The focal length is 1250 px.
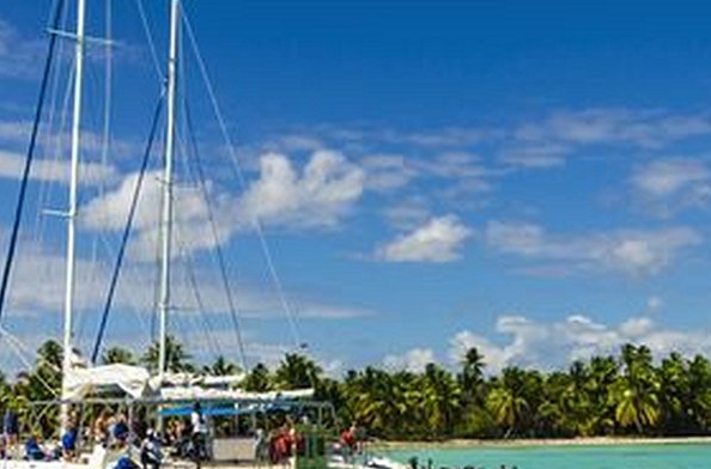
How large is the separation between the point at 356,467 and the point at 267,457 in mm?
3304

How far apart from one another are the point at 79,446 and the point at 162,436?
7.09 ft

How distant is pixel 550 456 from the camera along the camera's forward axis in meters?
75.4

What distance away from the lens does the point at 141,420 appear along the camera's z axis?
33.4 m

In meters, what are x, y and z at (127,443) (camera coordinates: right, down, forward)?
(-5.56, 5.12, 31.11)

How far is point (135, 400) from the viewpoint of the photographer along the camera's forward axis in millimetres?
31556

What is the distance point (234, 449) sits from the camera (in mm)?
33381

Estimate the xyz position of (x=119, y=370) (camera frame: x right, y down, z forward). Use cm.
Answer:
(-603, 348, 3248)

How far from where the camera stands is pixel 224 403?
3274 centimetres

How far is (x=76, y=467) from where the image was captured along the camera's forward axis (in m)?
30.6

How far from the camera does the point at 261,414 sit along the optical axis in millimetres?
36946

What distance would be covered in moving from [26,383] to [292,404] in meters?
52.1

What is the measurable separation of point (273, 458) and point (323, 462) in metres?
1.52

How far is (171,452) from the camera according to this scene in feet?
107

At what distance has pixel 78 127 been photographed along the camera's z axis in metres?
34.6

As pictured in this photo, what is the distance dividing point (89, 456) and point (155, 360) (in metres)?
20.0

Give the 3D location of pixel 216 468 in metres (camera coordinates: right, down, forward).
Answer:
(-3.49, 5.89, 31.85)
